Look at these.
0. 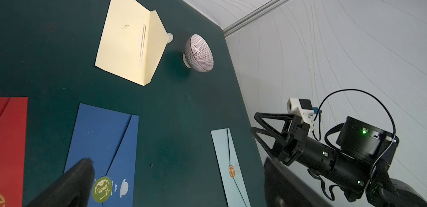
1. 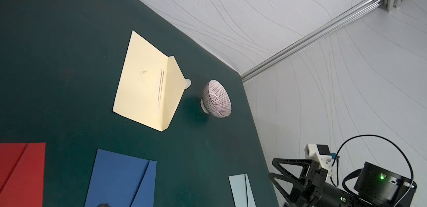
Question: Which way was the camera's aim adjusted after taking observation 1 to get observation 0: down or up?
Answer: down

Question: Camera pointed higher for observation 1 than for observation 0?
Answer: yes

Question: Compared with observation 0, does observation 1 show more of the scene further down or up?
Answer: up

